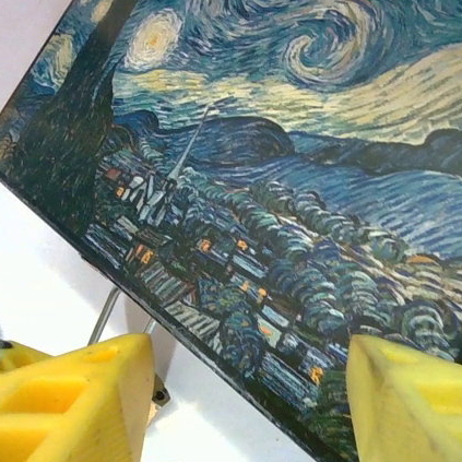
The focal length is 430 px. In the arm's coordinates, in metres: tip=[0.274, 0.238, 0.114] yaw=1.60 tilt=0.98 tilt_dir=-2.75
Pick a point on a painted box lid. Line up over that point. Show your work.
Painted box lid: at (335, 137)
Where the gripper would land: (280, 360)
Error right in the picture ~ 0.020 m
Error up in the picture ~ 0.058 m
Picture right, in the arm's axes = (cos(yaw), sin(yaw)) = (cos(1.60), sin(1.60)) = (-0.029, 1.000)
Picture up, in the arm's axes = (-sin(yaw), cos(yaw)) = (-1.000, -0.029)
Move = error right * picture right + error up * picture up = 0.020 * (-0.029, 1.000) + 0.058 * (-1.000, -0.029) = (-0.059, 0.018) m
Target = tip + move = (0.274, 0.238) + (-0.059, 0.018) = (0.215, 0.256) m
Length of the move = sqrt((-0.059)**2 + 0.018**2) = 0.062 m
Lined up before the move (within 0.02 m)? 0.062 >= 0.02, so no
